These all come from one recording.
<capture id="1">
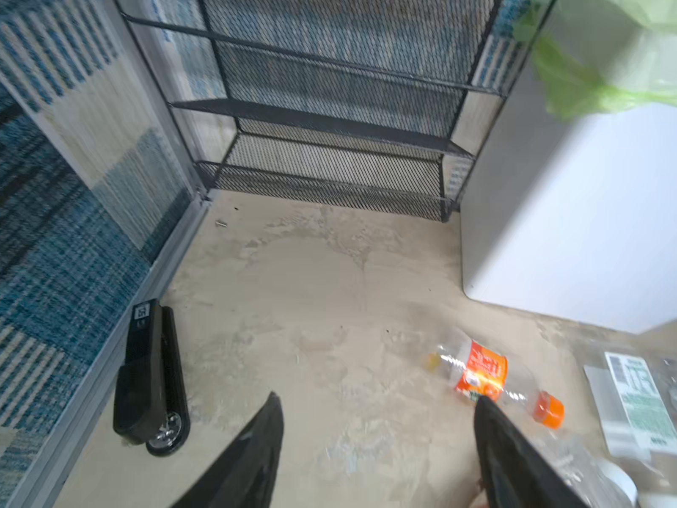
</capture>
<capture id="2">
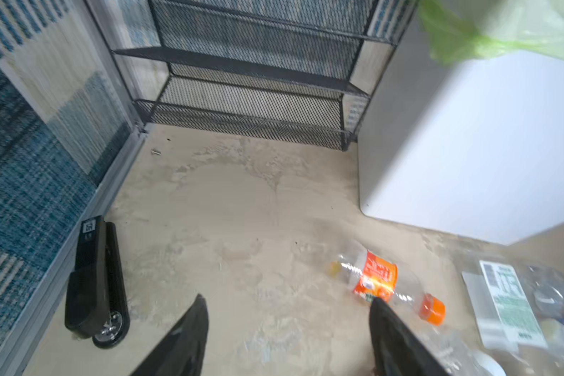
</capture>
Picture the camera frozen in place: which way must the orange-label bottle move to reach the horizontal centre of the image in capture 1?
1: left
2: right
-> 1
